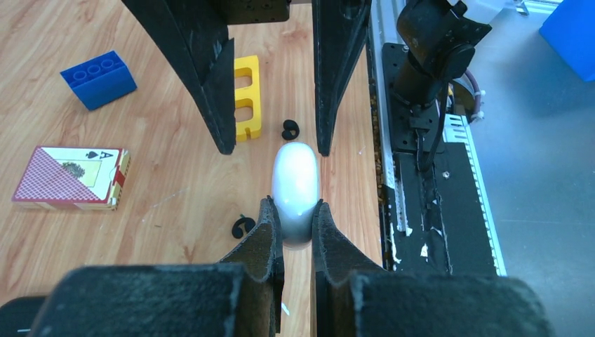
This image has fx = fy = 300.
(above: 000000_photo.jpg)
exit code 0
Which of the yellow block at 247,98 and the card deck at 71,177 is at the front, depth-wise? The card deck
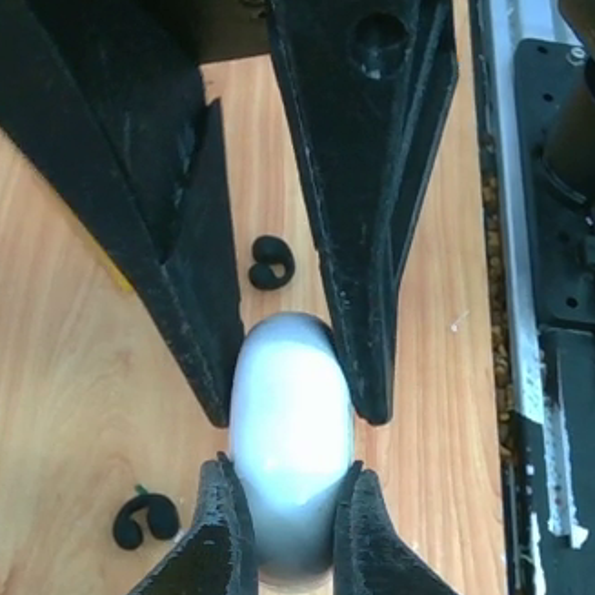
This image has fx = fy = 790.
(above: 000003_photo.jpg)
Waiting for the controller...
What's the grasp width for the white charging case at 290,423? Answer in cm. 2.2 centimeters
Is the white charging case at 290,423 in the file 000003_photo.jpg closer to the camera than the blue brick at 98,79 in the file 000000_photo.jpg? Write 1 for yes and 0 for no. 1
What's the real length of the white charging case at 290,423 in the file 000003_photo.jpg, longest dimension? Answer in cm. 5.1 centimeters
